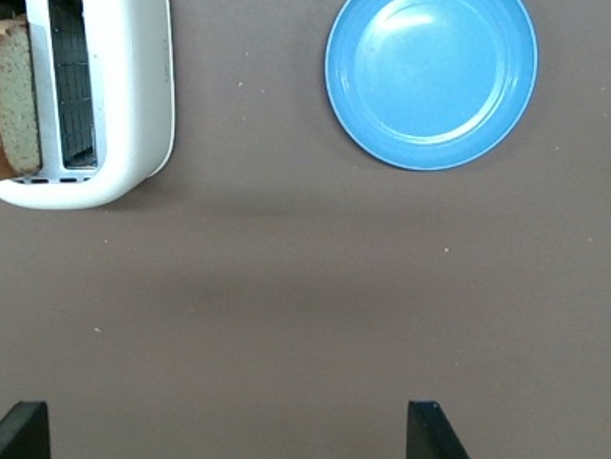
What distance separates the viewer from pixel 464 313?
0.662m

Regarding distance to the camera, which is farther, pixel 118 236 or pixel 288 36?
pixel 118 236

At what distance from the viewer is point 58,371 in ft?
2.180

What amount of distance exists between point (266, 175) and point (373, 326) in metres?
0.198

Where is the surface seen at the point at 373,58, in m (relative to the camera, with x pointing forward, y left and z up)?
(0.577, -0.064, 0.163)

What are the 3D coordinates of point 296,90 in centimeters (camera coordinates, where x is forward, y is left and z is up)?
(59.1, 1.0, 13.7)

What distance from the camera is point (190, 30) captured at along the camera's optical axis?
57.1 centimetres

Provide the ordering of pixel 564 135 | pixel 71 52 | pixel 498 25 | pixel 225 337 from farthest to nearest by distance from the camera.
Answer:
pixel 225 337
pixel 564 135
pixel 498 25
pixel 71 52

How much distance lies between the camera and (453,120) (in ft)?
1.954

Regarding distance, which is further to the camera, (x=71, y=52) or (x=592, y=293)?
(x=592, y=293)

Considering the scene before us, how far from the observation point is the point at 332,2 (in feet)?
1.869

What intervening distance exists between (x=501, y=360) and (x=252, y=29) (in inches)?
17.17

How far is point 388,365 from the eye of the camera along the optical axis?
0.675m

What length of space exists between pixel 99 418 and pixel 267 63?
16.98 inches

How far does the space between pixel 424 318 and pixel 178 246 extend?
0.889 ft

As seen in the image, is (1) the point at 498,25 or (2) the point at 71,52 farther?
(1) the point at 498,25

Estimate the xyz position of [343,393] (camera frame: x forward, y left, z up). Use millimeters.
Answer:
(682, -40, -178)

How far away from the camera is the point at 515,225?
0.638 meters

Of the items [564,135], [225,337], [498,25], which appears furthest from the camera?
[225,337]

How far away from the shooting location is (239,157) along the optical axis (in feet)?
1.992

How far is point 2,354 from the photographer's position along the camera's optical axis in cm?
65.7

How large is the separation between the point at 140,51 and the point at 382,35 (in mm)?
239

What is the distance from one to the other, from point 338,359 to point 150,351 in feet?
0.669
